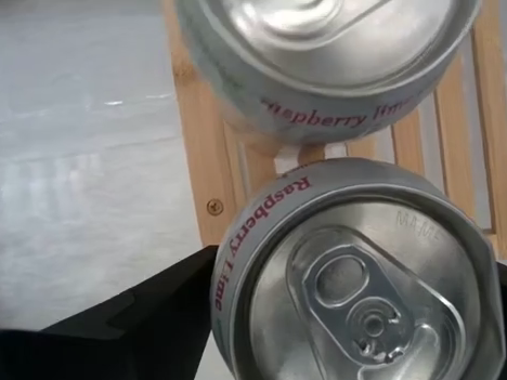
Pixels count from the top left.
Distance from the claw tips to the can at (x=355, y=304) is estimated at 0.041 m.
